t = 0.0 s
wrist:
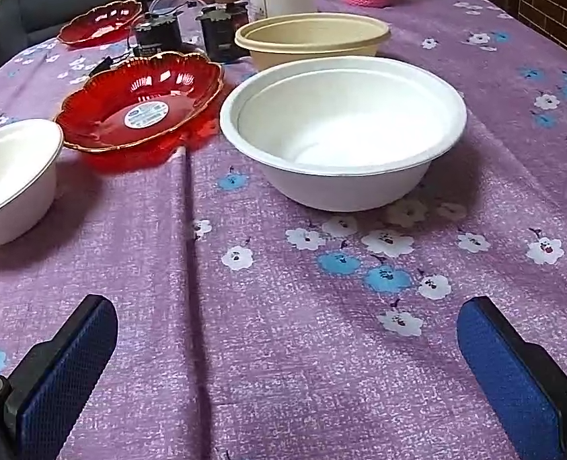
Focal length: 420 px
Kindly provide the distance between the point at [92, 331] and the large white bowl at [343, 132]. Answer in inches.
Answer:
9.6 in
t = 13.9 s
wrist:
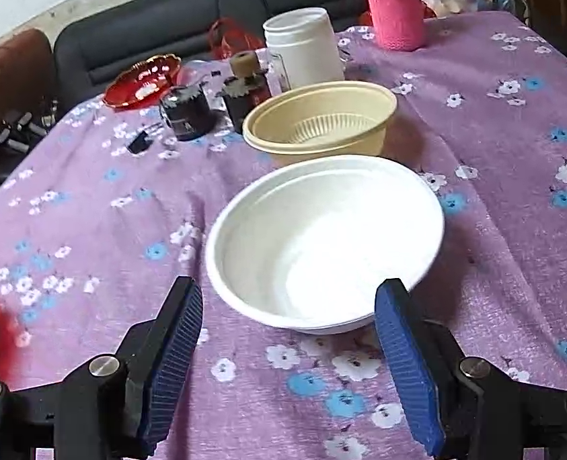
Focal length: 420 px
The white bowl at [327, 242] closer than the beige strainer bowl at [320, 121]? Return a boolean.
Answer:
true
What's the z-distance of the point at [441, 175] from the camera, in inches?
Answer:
13.3 in
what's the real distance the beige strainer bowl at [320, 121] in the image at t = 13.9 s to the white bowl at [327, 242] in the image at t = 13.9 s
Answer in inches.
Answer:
6.9 in
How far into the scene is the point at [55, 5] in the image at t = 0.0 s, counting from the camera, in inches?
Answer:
49.8 in
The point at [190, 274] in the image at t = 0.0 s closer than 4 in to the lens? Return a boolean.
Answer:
false
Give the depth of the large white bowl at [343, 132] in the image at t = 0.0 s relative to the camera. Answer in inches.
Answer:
11.7 in
